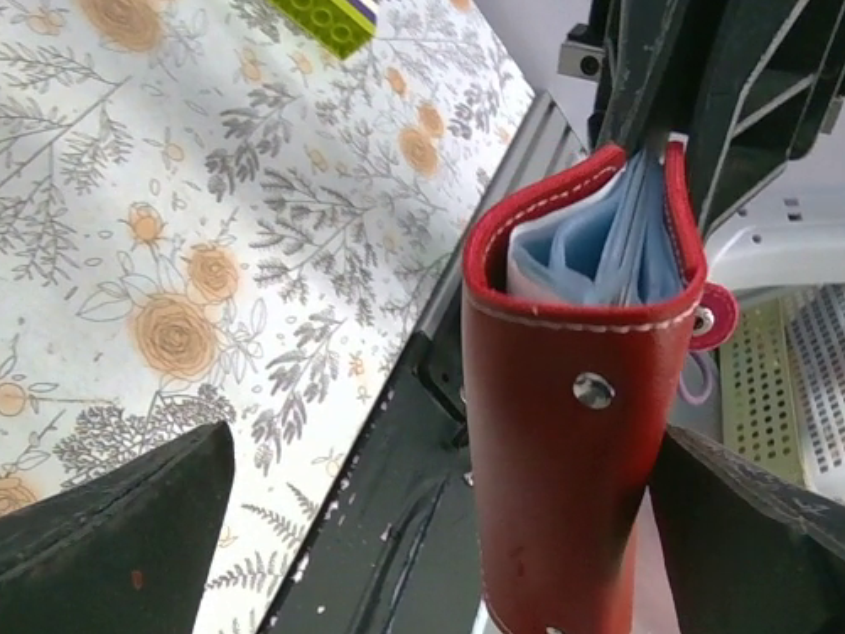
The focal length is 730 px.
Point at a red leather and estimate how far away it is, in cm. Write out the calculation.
Pixel: (562, 454)
Edge pixels: (468, 415), (667, 415)
Apparent span = 667 - 468 = 199 px
True span ≈ 3.4 cm
Depth = focal length · true span / apparent span = 730 · 3.4 / 199 = 12.5 cm
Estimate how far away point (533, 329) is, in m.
0.107
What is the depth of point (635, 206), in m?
0.130
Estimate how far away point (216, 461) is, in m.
0.137
